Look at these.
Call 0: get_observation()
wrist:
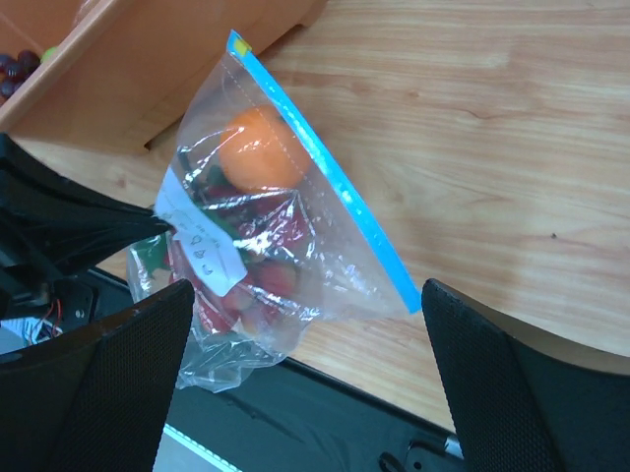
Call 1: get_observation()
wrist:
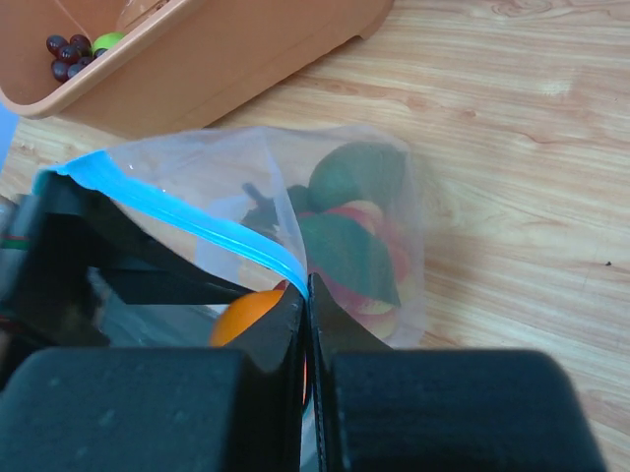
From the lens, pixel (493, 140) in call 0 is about 295 mm away.
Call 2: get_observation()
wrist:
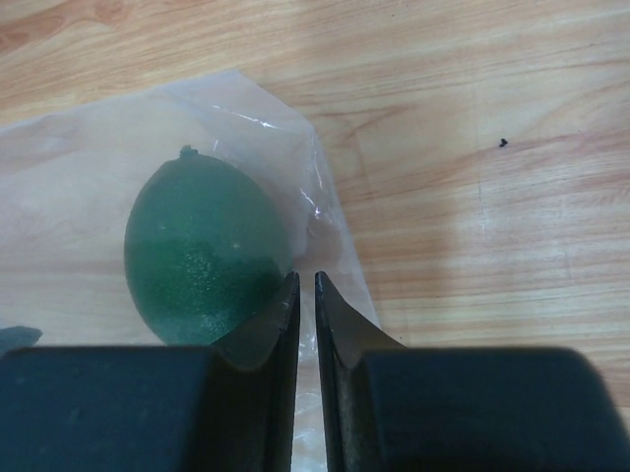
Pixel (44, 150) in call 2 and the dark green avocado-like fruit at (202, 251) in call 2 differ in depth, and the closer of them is the dark green avocado-like fruit at (202, 251) in call 2.
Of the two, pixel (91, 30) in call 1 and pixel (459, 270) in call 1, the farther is pixel (91, 30) in call 1.
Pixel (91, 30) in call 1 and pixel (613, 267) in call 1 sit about 606 mm from each other.
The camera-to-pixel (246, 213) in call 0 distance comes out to 278 mm.
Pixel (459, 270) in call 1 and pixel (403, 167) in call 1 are 102 mm apart.
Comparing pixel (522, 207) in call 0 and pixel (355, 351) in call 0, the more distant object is pixel (355, 351) in call 0.
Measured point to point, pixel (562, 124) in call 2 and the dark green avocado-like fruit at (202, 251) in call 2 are 139 mm apart.
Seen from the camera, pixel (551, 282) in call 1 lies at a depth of 287 mm.
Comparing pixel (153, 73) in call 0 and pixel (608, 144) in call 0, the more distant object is pixel (153, 73) in call 0.
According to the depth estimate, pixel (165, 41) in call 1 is 285 mm from the camera.
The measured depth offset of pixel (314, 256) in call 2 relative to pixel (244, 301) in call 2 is 45 mm.
